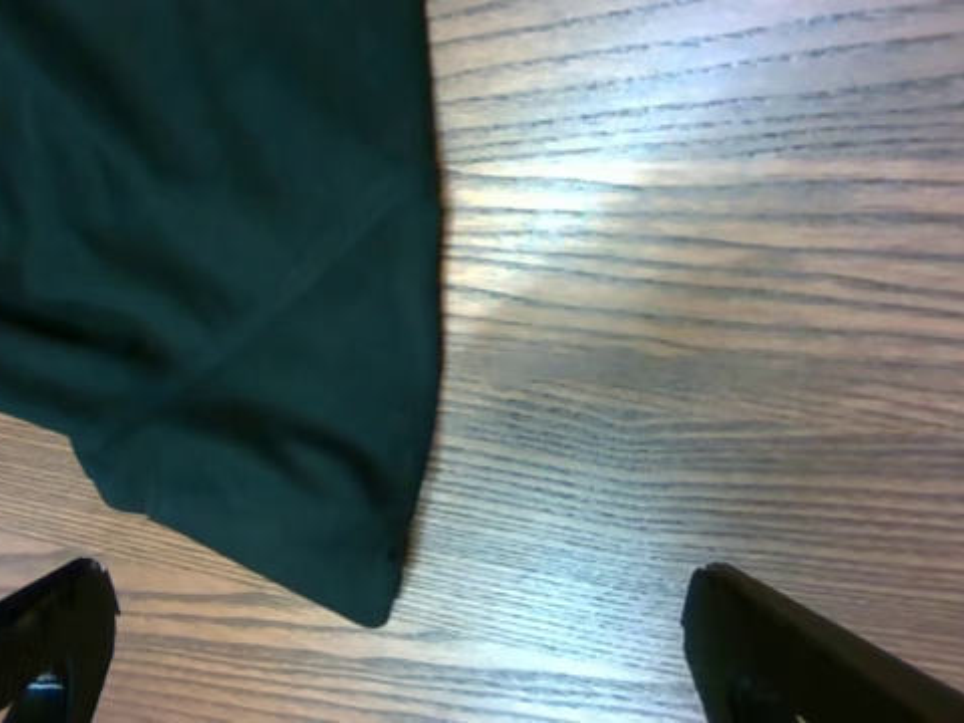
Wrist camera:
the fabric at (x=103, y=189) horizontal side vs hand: Left
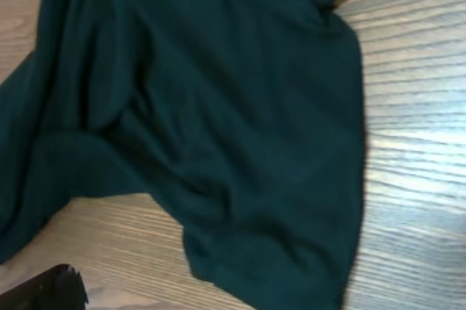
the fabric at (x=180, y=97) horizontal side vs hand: Left
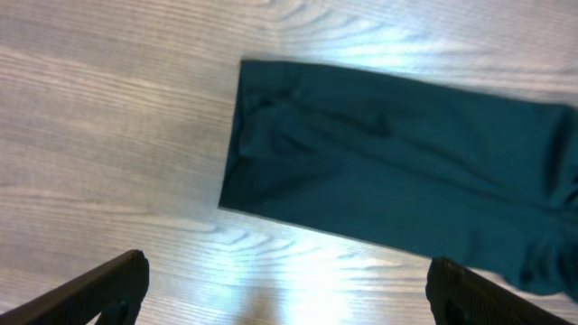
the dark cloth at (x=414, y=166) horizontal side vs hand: Right
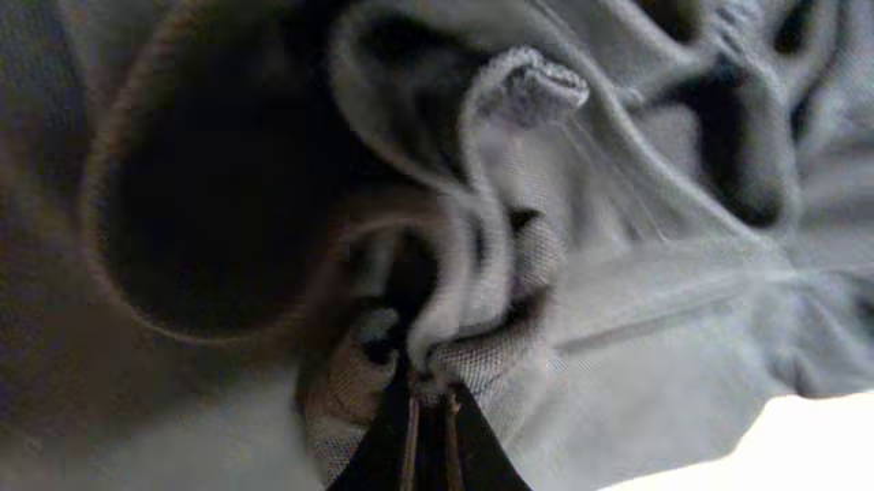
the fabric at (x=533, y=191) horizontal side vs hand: Right
